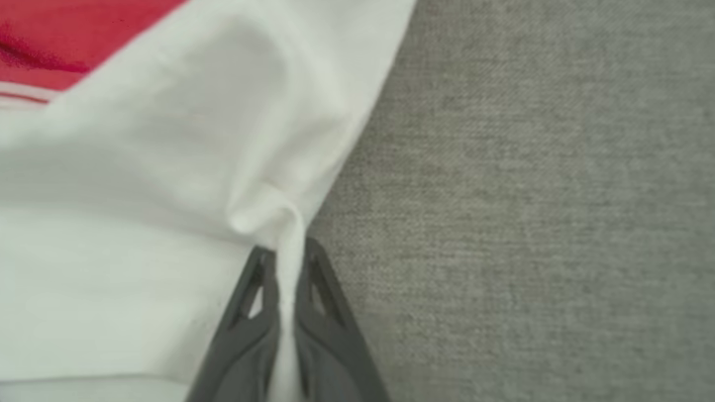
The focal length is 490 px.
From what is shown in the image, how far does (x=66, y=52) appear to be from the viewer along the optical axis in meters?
0.114

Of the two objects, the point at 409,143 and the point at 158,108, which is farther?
the point at 409,143

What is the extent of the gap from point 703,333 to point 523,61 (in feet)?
0.223

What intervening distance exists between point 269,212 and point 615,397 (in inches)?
2.90

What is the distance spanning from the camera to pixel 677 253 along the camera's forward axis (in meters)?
0.109

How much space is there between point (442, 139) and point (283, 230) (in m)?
0.046

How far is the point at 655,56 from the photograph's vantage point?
0.415 feet

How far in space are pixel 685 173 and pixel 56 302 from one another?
137mm

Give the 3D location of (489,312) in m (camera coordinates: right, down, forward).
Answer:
(0.026, 0.023, 0.104)

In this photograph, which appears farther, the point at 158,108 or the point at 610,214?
the point at 610,214

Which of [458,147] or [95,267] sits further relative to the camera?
[458,147]

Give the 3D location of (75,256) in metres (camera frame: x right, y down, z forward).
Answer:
(-0.061, 0.012, 0.097)

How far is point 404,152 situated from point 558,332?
0.159ft

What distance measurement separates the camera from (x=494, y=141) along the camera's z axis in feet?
0.388

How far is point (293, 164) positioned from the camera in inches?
3.79

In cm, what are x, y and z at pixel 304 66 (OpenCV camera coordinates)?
(-1.0, -2.5, 9.0)

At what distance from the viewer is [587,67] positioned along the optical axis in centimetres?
12.5

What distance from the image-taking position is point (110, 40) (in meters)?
0.116

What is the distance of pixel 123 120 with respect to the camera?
0.088 m

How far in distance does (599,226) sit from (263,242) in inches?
2.74

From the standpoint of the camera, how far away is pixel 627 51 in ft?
0.416
